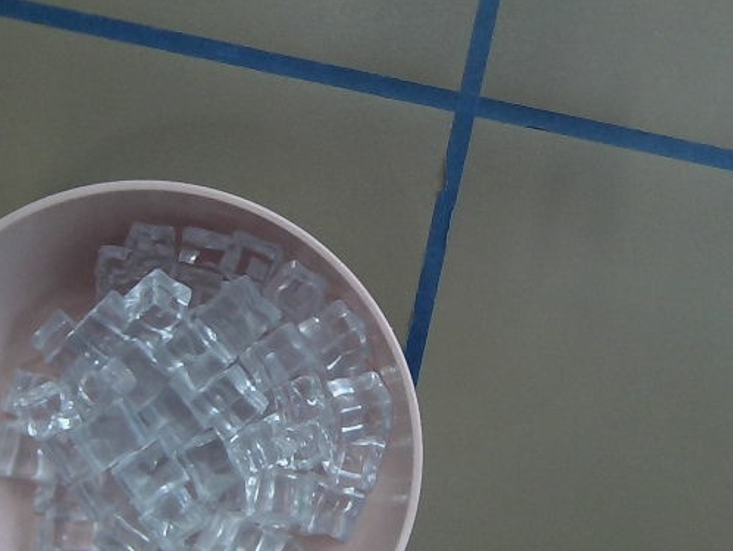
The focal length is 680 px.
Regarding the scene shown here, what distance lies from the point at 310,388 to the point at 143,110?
0.163 m

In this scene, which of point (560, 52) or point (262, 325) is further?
point (560, 52)

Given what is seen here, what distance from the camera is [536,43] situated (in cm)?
33.7

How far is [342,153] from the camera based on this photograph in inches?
13.37

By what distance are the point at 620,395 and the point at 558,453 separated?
0.141 feet

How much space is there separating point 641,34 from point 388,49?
0.411 ft

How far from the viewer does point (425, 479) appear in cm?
34.5

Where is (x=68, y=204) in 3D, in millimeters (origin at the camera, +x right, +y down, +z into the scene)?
(-108, -26, 250)

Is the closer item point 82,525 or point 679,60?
point 82,525

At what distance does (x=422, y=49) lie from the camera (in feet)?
1.107

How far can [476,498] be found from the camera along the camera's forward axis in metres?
0.345

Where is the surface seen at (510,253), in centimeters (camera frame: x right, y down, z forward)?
(7.3, -1.1, 34.1)

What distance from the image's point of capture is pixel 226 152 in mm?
340

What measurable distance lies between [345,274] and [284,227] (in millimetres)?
28

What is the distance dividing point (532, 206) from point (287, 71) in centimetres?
13.9

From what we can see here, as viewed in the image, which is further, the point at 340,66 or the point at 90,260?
the point at 340,66

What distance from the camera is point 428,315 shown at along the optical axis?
0.342 meters

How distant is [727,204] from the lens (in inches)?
13.34

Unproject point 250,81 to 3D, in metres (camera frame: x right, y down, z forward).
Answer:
(-0.057, -0.095, 0.339)

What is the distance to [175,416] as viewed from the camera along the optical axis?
0.943 ft

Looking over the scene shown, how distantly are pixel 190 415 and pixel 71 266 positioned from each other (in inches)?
3.27
